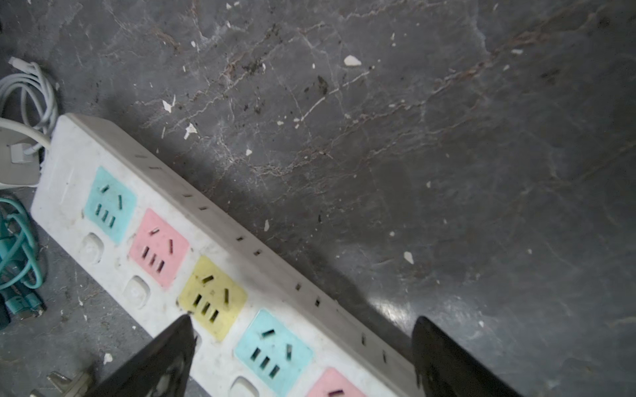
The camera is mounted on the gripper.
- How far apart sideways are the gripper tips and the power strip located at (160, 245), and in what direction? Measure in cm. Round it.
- 8 cm left
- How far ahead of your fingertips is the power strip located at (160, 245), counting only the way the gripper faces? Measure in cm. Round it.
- 4 cm
